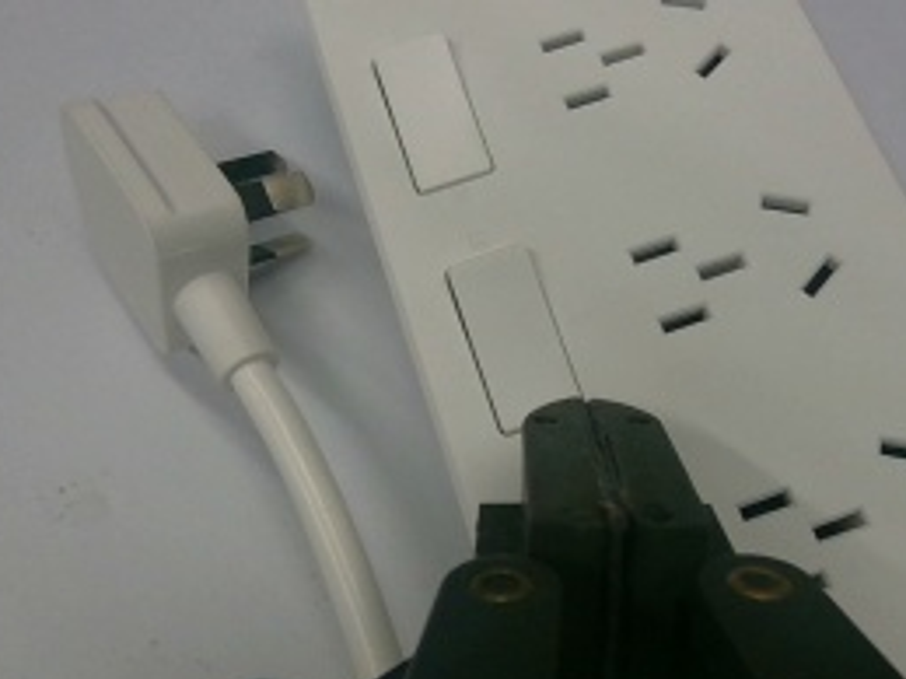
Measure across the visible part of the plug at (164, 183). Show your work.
Actual size ≈ 3.8 cm
Endpoints: (97, 102), (246, 283)
Size in pixels = sqrt((246 - 97)^2 + (283 - 102)^2) = 234 px
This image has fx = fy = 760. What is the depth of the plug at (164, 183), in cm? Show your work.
Distance from the camera = focal length * actual size / size in pixels = 760 * 3.8 / 234 = 12.3 cm
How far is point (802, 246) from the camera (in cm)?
12.1
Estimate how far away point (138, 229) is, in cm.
12.0
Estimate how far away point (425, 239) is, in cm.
12.6
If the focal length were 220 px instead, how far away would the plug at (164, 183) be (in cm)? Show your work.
Distance from the camera = focal length * actual size / size in pixels = 220 * 3.8 / 234 = 3.6 cm
